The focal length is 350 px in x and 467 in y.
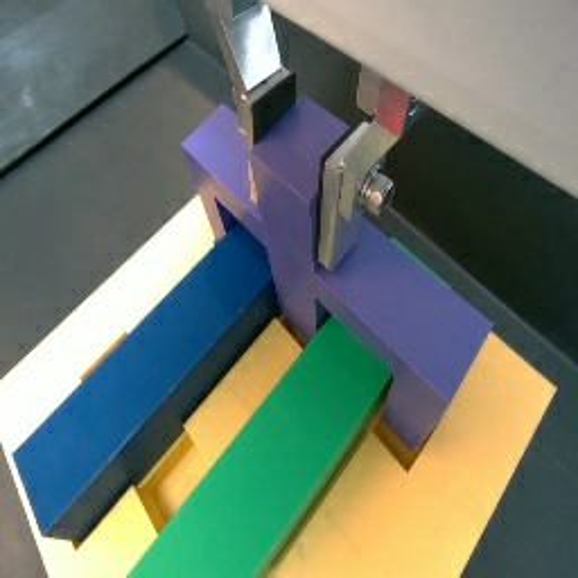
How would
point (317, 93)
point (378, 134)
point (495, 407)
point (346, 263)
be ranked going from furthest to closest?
point (317, 93) > point (495, 407) > point (346, 263) > point (378, 134)

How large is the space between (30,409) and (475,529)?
241 mm

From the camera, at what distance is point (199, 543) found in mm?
143

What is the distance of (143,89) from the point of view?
1.333 ft

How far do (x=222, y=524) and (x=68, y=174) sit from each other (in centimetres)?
33.2

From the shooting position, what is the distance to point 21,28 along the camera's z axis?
0.370m

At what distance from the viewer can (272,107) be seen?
0.437 feet

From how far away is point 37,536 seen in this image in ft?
0.578

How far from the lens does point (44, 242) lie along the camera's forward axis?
326 millimetres

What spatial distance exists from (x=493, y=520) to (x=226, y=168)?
21.7 centimetres

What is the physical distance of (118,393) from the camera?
0.567 feet

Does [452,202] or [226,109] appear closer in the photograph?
[226,109]

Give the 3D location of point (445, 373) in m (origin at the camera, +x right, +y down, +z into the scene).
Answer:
(0.060, 0.023, 0.128)

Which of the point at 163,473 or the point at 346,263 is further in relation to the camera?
the point at 163,473

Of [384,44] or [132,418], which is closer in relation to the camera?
[384,44]

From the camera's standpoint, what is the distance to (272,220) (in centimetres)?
15.1

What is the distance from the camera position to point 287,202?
132 mm

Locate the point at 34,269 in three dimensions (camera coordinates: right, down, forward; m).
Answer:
(-0.223, -0.013, 0.314)

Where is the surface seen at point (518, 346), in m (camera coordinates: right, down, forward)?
(0.168, 0.031, 0.248)

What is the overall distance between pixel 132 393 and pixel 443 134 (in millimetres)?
240

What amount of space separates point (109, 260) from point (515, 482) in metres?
0.330

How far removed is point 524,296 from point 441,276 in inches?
2.22

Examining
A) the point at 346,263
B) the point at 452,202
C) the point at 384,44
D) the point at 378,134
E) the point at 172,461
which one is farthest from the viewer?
the point at 452,202
